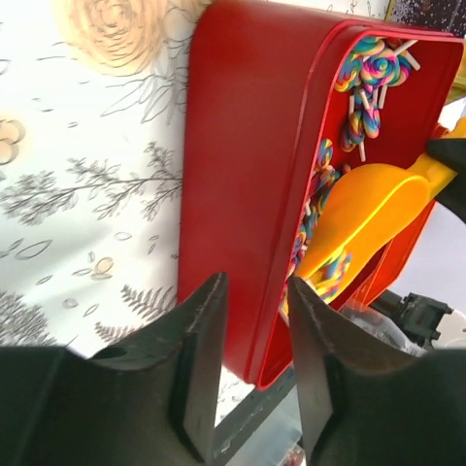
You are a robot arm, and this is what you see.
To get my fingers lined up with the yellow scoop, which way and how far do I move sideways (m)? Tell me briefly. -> Roughly 0.064 meters right.
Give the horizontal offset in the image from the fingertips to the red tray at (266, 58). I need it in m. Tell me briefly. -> Something like 0.003 meters right.
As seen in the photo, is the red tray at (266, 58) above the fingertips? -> Yes.
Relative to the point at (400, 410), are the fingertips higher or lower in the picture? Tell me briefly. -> The fingertips are higher in the picture.
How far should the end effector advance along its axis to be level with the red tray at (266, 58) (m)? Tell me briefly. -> 0.045 meters in the pointing direction.
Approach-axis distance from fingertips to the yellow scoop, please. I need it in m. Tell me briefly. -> Around 0.066 meters forward.
